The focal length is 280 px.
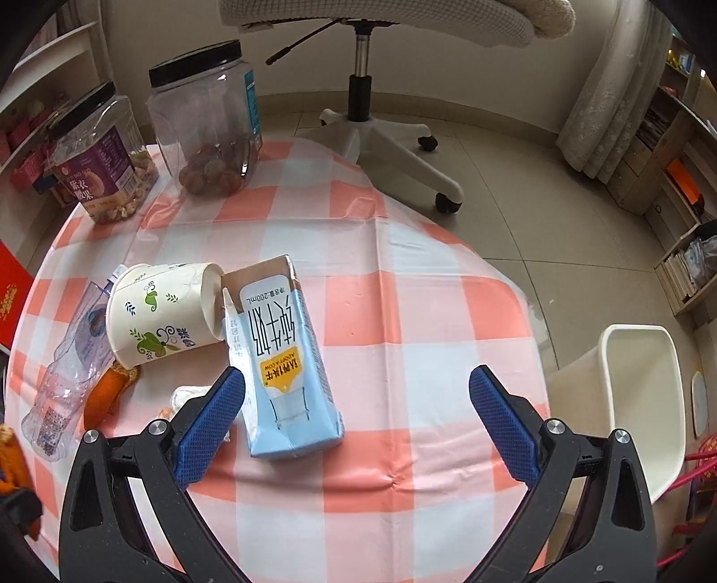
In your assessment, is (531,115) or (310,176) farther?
(531,115)

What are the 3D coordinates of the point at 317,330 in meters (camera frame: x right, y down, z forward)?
(-0.028, 0.025, 0.186)

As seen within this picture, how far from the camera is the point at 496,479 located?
0.445ft

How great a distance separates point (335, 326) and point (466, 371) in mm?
96

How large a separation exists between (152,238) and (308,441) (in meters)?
0.244

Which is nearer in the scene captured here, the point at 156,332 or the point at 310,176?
the point at 156,332

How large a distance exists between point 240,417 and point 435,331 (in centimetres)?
14.4

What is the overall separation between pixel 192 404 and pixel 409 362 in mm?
135

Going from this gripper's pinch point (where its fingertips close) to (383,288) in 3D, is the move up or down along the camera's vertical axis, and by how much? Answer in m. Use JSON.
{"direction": "up", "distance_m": 0.040}

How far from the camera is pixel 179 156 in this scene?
20.9cm

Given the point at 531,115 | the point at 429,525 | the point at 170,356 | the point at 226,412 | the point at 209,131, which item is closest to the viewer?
the point at 226,412

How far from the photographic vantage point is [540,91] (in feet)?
2.504

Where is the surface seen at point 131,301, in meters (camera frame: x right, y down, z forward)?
(-0.145, 0.005, 0.133)

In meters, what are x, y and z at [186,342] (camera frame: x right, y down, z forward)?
(-0.106, 0.030, 0.144)

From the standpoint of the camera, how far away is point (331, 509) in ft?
0.415

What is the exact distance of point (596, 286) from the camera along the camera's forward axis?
56.6cm

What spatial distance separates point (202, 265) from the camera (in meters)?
0.153

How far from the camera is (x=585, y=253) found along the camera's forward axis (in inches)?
24.62

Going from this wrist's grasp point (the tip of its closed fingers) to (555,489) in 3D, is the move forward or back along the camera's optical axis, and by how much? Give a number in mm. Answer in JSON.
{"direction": "back", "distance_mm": 90}

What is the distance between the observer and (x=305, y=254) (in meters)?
0.216

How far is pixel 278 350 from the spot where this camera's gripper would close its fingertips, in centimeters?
5.1

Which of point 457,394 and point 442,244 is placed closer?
point 457,394

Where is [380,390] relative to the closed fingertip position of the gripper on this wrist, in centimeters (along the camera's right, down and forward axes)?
(1.2, 2.5, 3.7)

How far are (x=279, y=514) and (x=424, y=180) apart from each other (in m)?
0.627

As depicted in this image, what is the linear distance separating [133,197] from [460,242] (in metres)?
0.385

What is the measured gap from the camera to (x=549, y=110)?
0.827 meters

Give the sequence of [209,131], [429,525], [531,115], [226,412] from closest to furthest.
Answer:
[226,412] → [429,525] → [209,131] → [531,115]
